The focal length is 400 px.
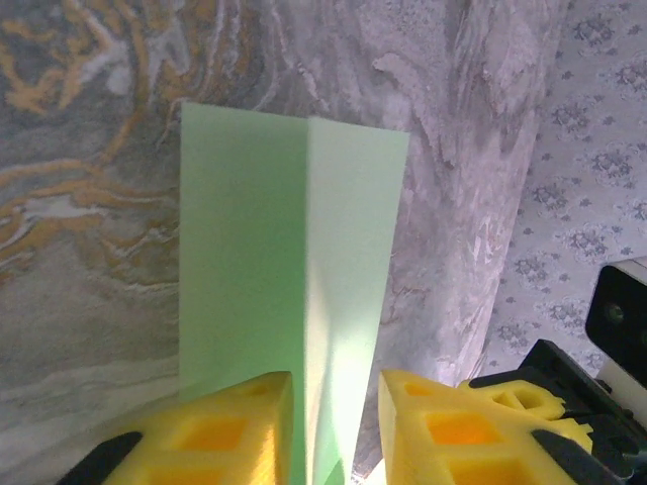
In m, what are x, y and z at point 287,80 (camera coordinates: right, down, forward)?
(-0.010, -0.039, 0.094)

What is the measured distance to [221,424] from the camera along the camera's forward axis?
0.233 ft

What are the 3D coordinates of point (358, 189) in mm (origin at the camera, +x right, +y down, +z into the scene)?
(9, -17, 123)

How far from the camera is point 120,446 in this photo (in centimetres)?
6.0

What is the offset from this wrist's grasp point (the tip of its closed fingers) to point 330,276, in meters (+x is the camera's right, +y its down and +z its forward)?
(-0.001, -0.026, 0.020)

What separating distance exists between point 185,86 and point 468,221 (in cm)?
26.1

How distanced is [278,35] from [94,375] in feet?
0.257

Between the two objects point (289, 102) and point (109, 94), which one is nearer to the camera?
point (109, 94)

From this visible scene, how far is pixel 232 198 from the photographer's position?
0.082 metres

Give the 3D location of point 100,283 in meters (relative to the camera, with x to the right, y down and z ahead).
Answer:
(-0.039, 0.007, 0.067)

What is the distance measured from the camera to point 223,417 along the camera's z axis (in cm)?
7.1

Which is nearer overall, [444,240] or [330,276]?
[330,276]

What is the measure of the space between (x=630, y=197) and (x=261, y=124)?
23.92 inches

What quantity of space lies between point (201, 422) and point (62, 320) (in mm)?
29

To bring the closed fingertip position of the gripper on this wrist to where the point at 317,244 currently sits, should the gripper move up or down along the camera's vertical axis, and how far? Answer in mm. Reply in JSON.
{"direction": "up", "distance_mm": 35}

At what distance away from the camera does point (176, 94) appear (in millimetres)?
70

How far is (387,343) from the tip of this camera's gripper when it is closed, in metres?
0.117

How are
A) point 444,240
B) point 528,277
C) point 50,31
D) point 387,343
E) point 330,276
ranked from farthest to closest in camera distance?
1. point 528,277
2. point 444,240
3. point 387,343
4. point 330,276
5. point 50,31

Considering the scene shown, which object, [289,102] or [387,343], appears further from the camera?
[387,343]

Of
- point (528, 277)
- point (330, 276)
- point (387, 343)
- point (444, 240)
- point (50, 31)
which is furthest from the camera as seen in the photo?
point (528, 277)

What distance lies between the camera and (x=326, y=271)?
10.9 cm

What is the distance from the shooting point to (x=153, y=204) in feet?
0.237

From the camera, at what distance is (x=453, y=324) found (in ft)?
1.137

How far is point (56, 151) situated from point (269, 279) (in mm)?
49

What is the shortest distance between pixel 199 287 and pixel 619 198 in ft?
2.023

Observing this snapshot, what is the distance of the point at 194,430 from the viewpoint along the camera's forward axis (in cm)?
6.8

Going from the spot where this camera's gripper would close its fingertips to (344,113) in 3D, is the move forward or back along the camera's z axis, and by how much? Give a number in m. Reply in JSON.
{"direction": "forward", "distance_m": 0.025}
